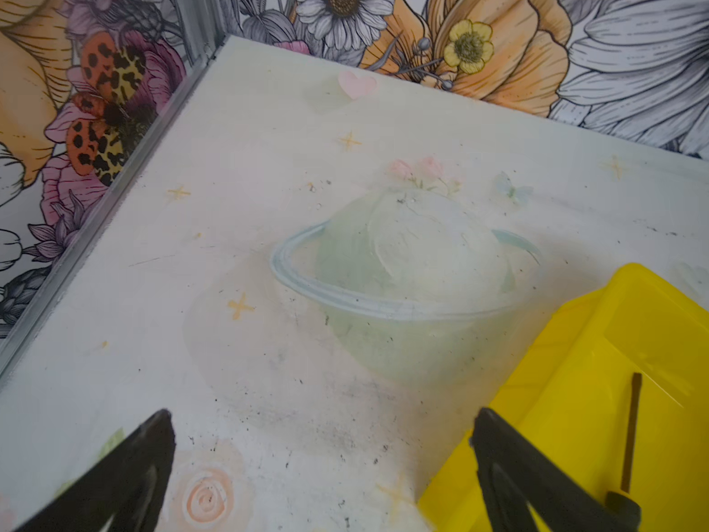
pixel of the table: column 203, row 257
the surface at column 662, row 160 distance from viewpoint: 41.5 cm
